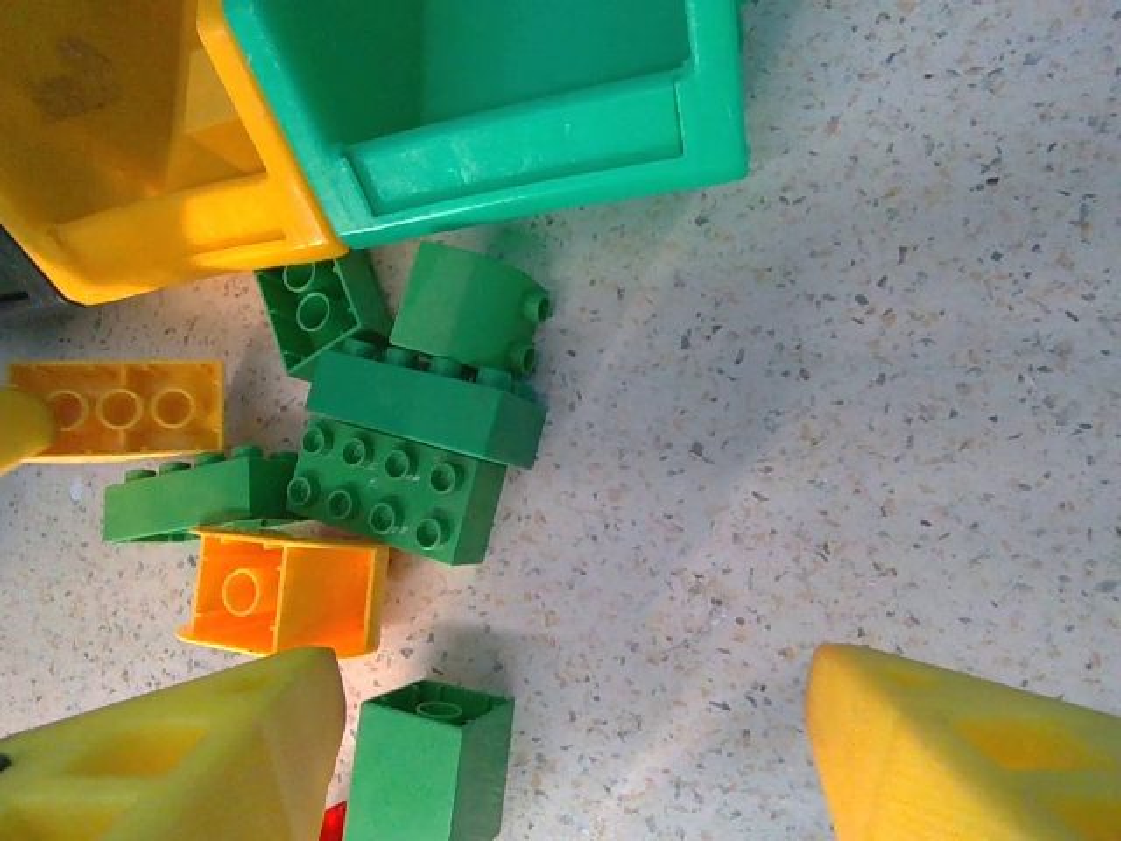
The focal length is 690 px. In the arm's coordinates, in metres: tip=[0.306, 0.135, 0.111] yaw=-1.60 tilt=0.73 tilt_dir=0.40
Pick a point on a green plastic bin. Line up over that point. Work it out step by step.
Green plastic bin: pixel (452, 100)
Spot straight below the gripper: (700, 622)
Error right in the picture ≈ -0.075 m
Error up in the picture ≈ 0.172 m
Picture right, in the arm's axes = (cos(yaw), sin(yaw)) = (cos(-1.60), sin(-1.60)) = (-0.029, -1.000)
Picture up, in the arm's axes = (-sin(yaw), cos(yaw)) = (1.000, -0.029)
Move = error right * picture right + error up * picture up = -0.075 * (-0.029, -1.000) + 0.172 * (1.000, -0.029) = (0.174, 0.070) m
Target = tip + move = (0.306, 0.135) + (0.174, 0.070) = (0.480, 0.205) m
Length of the move = sqrt(0.174^2 + 0.070^2) = 0.188 m
Lined up to begin with (within 0.02 m)? 0.188 >= 0.02, so no
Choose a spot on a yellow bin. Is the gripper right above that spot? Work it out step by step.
Yellow bin: pixel (149, 176)
Spot straight below the gripper: (700, 622)
Error right in the picture ≈ -0.208 m
Error up in the picture ≈ 0.168 m
Picture right, in the arm's axes = (cos(yaw), sin(yaw)) = (cos(-1.60), sin(-1.60)) = (-0.029, -1.000)
Picture up, in the arm's axes = (-sin(yaw), cos(yaw)) = (1.000, -0.029)
Move = error right * picture right + error up * picture up = -0.208 * (-0.029, -1.000) + 0.168 * (1.000, -0.029) = (0.174, 0.203) m
Target = tip + move = (0.306, 0.135) + (0.174, 0.203) = (0.480, 0.338) m
Length of the move = sqrt(0.174^2 + 0.203^2) = 0.267 m
Lined up (within 0.02 m)? 0.267 >= 0.02, so no
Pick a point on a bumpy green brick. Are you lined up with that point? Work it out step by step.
Bumpy green brick: pixel (410, 494)
Spot straight below the gripper: (700, 622)
Error right in the picture ≈ -0.079 m
Error up in the picture ≈ 0.036 m
Picture right, in the arm's axes = (cos(yaw), sin(yaw)) = (cos(-1.60), sin(-1.60)) = (-0.029, -1.000)
Picture up, in the arm's axes = (-sin(yaw), cos(yaw)) = (1.000, -0.029)
Move = error right * picture right + error up * picture up = -0.079 * (-0.029, -1.000) + 0.036 * (1.000, -0.029) = (0.038, 0.078) m
Target = tip + move = (0.306, 0.135) + (0.038, 0.078) = (0.344, 0.213) m
Length of the move = sqrt(0.038^2 + 0.078^2) = 0.087 m
Lined up (within 0.02 m)? 0.087 >= 0.02, so no
